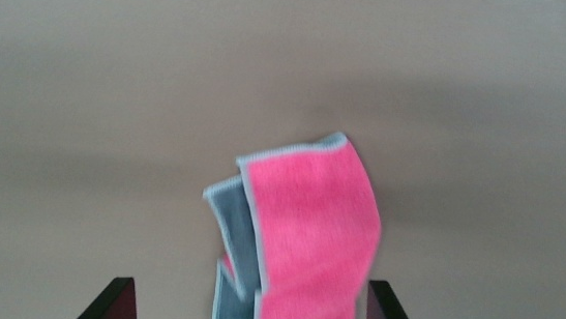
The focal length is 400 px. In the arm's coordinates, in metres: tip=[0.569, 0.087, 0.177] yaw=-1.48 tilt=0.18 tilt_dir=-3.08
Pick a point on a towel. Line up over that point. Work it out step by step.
Towel: pixel (298, 220)
Spot straight below the gripper: (267, 155)
Error right in the image ≈ 0.025 m
Error up in the image ≈ -0.056 m
Image right, in the arm's axes = (cos(yaw), sin(yaw)) = (cos(-1.48), sin(-1.48)) = (0.091, -0.996)
Image up, in the arm's axes = (-sin(yaw), cos(yaw)) = (0.996, 0.091)
Move = error right × image right + error up × image up = 0.025 × (0.091, -0.996) + (-0.056) × (0.996, 0.091) = (-0.054, -0.030) m
New position = tip + move = (0.569, 0.087) + (-0.054, -0.030) = (0.515, 0.057) m
Length of the move = √((-0.054)² + (-0.030)²) = 0.062 m
Lined up before the move (within 0.02 m)? 0.062 ≥ 0.02, so no
